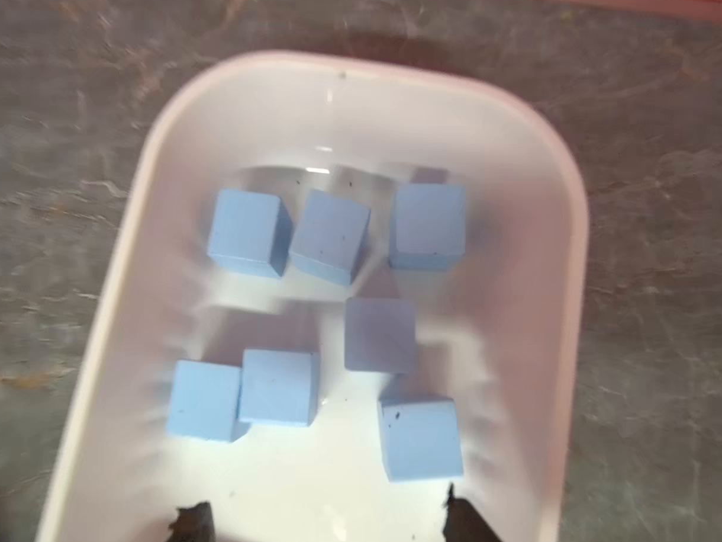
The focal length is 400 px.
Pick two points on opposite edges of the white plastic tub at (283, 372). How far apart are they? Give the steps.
Real size ≈ 16.7 cm
Opposite edges: (87, 350), (570, 405)
Size in pixels = √((570 − 87)² + (405 − 350)²) = 486 px
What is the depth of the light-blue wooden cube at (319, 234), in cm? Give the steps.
Real size ≈ 3.0 cm
Opposite edges: (297, 227), (361, 247)
Size in pixels = √((361 − 297)² + (247 − 227)²) = 67 px
Depth = focal length × real size / size in pixels = 400 × 3.0 / 67 = 17.9 cm
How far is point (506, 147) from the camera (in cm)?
15.5
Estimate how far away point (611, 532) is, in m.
0.183
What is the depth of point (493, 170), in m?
0.167
